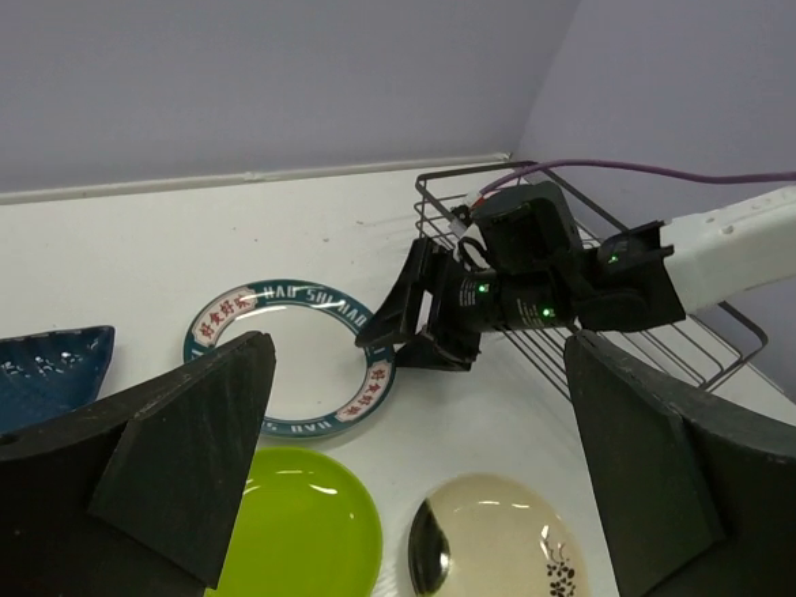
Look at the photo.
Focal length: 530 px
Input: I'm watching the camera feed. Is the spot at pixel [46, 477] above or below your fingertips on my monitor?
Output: below
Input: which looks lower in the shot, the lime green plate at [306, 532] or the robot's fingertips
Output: the lime green plate at [306, 532]
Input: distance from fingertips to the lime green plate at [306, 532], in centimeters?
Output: 32.3 cm
